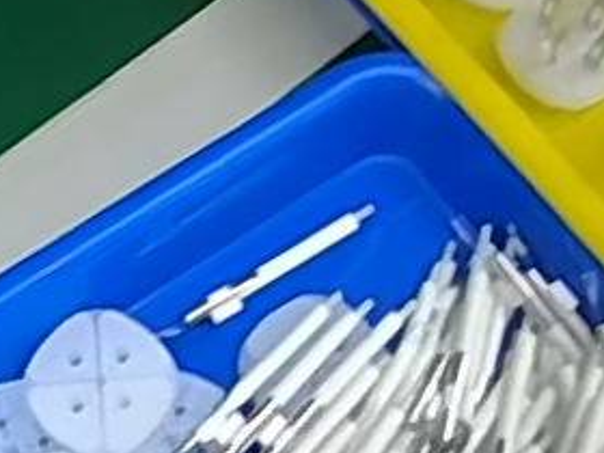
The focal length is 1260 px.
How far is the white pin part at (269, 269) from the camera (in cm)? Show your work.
Edge pixels: (184, 327), (374, 208)
Physical size: about 6.1 cm
Apparent size = sqrt((374 - 184)^2 + (327 - 208)^2) = 224 px
Depth = focal length * physical size / apparent size = 1260 * 6.1 / 224 = 34.3 cm
